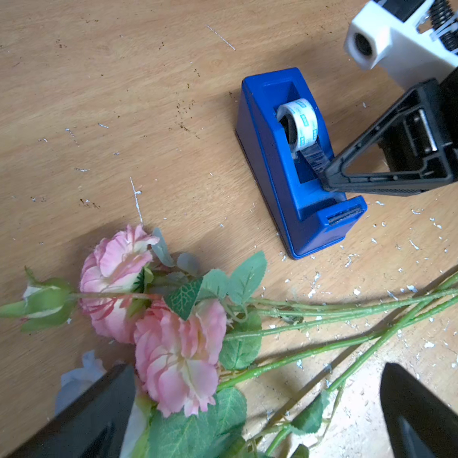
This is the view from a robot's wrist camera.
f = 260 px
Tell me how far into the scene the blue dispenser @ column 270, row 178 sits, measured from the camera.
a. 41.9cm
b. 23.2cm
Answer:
b. 23.2cm
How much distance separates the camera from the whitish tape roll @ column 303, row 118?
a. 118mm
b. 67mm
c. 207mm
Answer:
c. 207mm
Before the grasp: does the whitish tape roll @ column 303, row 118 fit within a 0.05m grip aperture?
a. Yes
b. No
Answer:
a. Yes
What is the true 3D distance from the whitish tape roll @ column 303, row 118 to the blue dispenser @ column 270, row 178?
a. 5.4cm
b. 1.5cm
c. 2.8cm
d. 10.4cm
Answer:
a. 5.4cm
